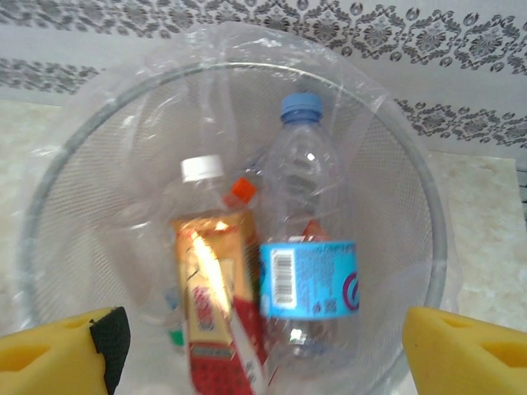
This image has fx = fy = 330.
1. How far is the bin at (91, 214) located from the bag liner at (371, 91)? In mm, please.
About 224 millimetres, straight-line.
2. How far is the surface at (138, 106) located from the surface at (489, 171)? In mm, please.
About 541 millimetres, straight-line.
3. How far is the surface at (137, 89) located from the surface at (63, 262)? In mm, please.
About 132 millimetres, straight-line.
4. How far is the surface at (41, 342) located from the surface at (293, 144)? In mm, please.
About 210 millimetres, straight-line.
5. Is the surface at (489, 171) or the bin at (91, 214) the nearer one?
the bin at (91, 214)
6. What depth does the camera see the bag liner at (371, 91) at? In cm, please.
The camera is 23.1 centimetres from the bag liner at (371, 91).
